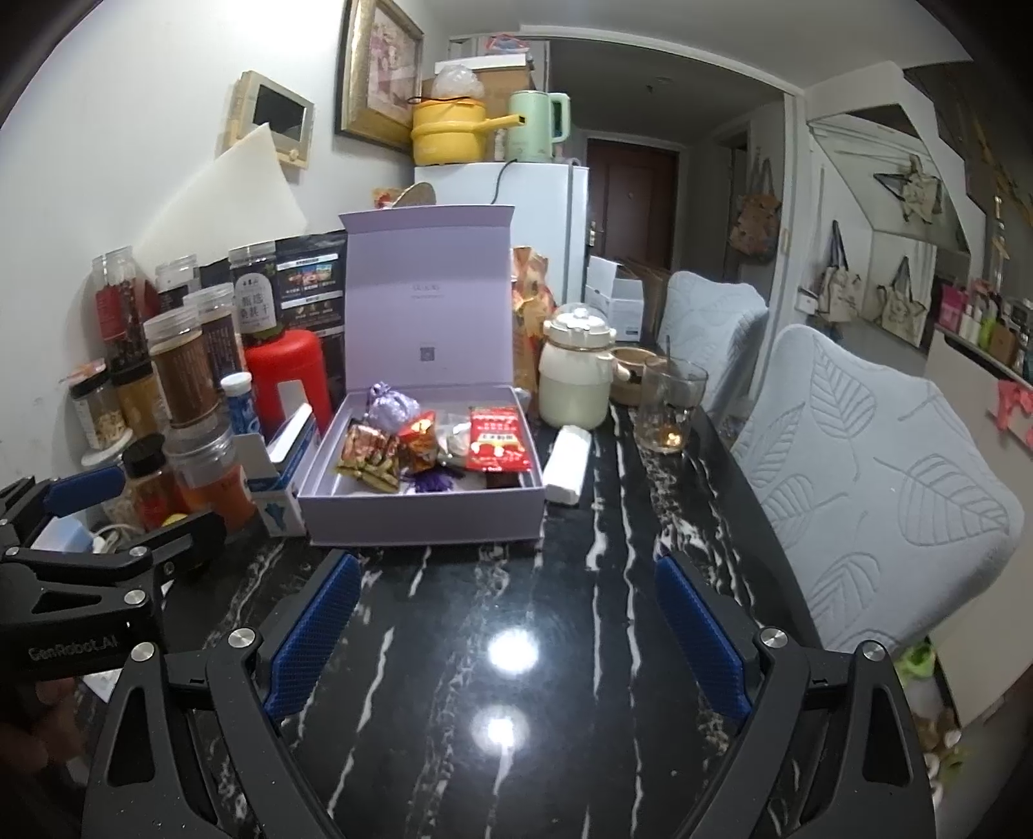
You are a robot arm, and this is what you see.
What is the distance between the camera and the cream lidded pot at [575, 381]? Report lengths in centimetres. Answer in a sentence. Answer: The z-distance from the camera to the cream lidded pot at [575, 381] is 48.7 cm.
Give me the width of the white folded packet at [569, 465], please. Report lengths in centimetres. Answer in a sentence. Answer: The true width of the white folded packet at [569, 465] is 4.4 cm.
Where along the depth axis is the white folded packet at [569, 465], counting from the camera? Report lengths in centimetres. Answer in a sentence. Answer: The white folded packet at [569, 465] has a depth from the camera of 43.5 cm.
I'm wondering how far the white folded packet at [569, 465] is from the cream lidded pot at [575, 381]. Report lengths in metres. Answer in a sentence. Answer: The vector from the cream lidded pot at [575, 381] to the white folded packet at [569, 465] has a length of 0.114 m.
